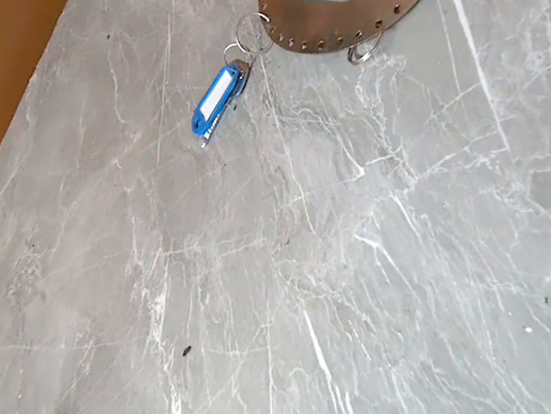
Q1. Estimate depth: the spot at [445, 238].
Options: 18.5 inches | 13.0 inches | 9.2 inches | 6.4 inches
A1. 9.2 inches

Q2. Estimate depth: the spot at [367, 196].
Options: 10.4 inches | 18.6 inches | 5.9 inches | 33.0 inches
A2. 10.4 inches

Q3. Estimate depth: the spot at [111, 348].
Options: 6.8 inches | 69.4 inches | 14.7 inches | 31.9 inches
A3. 14.7 inches

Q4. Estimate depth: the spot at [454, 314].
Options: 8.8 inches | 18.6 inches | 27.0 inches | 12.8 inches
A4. 8.8 inches

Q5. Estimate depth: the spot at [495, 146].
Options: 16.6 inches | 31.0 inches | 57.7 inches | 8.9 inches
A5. 8.9 inches

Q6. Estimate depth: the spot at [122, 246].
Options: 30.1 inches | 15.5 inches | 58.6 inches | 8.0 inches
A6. 15.5 inches

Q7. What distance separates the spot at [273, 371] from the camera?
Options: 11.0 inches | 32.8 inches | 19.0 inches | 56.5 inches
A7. 11.0 inches

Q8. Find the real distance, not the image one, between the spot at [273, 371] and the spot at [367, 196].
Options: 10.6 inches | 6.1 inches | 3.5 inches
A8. 3.5 inches

